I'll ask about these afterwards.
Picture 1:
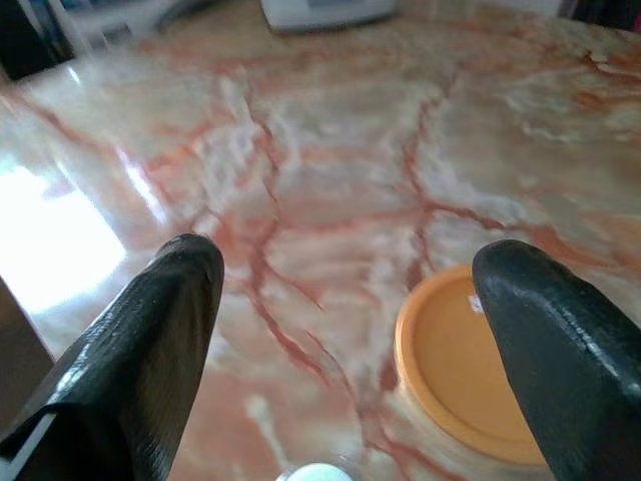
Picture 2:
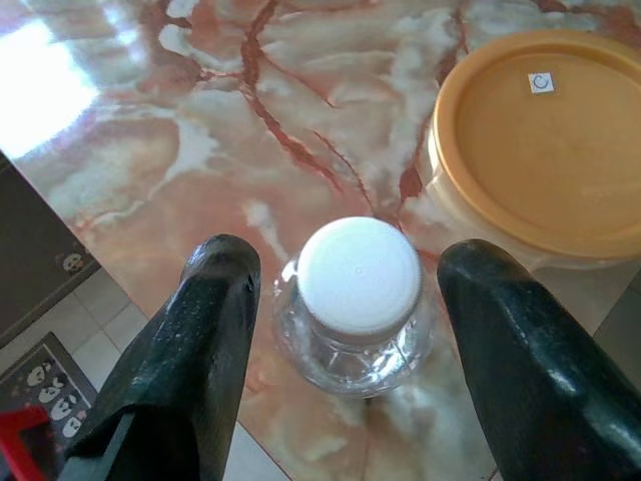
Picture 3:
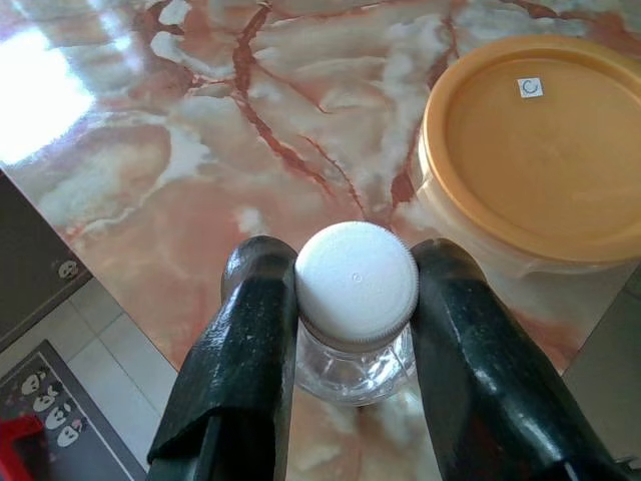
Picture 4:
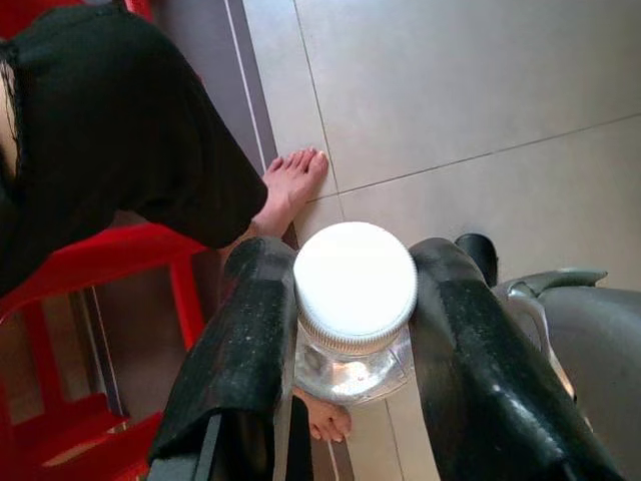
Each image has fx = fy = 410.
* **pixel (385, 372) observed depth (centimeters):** 10.6
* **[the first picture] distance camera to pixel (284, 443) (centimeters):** 26.1
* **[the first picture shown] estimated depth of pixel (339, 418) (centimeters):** 27.0
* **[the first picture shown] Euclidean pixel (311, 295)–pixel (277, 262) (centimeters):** 4.7
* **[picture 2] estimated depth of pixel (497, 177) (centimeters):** 18.7
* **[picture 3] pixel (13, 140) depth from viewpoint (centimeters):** 27.2
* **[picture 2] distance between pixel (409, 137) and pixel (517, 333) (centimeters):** 20.6
